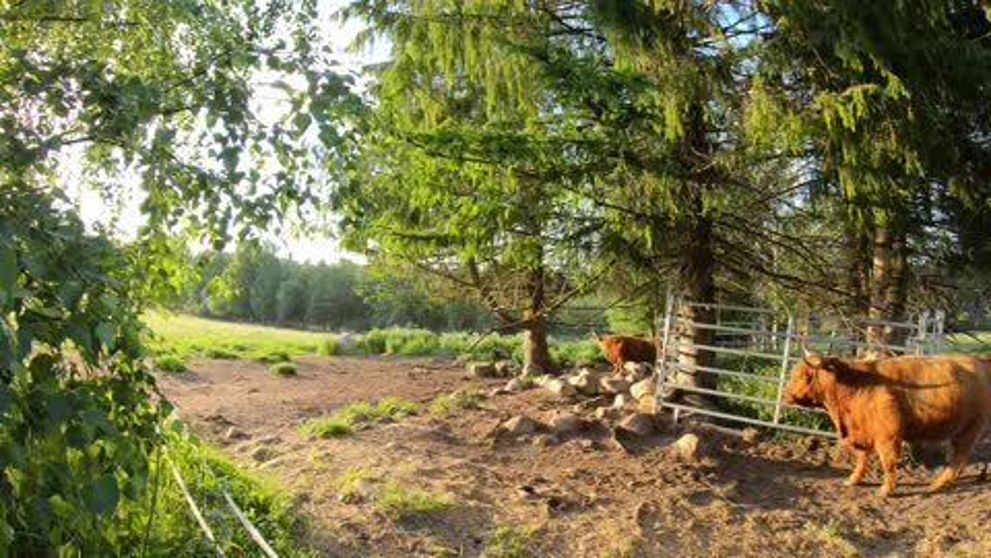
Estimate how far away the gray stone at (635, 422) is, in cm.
857.4
